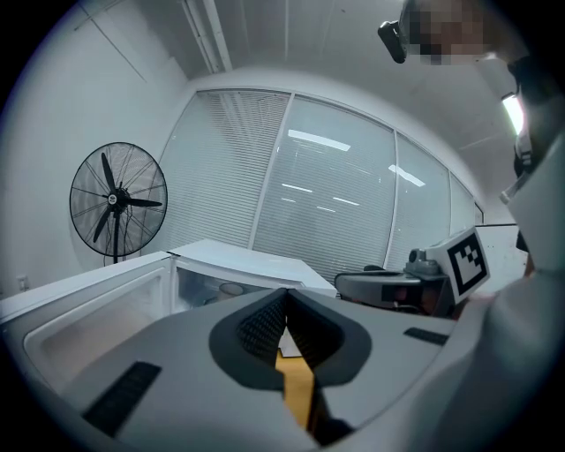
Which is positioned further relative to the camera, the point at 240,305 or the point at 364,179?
the point at 364,179

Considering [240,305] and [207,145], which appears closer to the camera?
[240,305]

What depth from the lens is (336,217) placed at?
94.1 centimetres

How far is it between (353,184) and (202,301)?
116.7 centimetres

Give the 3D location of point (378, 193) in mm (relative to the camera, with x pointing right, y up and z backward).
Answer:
(780, 258, -953)

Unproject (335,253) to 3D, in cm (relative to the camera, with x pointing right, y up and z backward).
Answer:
(37.7, -21.2, -93.2)

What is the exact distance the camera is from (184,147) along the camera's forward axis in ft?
3.10

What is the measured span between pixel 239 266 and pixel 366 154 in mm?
1264

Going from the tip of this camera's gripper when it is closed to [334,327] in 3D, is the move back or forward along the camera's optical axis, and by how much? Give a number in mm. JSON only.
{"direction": "back", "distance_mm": 56}

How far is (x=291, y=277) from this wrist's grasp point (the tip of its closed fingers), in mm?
250

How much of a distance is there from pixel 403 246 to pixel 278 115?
1596 millimetres

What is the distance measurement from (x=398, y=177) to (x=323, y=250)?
978mm

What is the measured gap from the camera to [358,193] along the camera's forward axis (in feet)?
3.12

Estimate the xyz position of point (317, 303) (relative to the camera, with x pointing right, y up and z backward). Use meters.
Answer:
(0.022, -0.052, -0.079)

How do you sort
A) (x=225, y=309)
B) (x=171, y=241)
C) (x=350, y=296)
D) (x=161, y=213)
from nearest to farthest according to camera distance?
(x=225, y=309)
(x=350, y=296)
(x=161, y=213)
(x=171, y=241)

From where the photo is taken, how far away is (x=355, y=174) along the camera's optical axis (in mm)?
955

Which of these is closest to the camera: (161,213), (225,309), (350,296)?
(225,309)

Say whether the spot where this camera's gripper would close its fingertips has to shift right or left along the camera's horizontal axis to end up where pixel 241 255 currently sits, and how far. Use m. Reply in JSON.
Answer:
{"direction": "left", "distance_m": 0.151}

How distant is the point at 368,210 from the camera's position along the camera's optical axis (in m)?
0.95

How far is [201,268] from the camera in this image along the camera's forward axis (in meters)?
0.29

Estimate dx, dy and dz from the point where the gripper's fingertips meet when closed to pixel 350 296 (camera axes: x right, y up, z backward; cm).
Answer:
(7.4, -3.4, -3.2)

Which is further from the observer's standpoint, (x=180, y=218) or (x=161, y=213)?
(x=180, y=218)

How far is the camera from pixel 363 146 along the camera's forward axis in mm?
966

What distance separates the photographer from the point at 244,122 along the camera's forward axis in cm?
96.1

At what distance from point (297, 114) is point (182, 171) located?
1110 mm

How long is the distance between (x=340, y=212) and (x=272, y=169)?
59.9 centimetres

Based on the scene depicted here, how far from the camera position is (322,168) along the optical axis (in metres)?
0.95
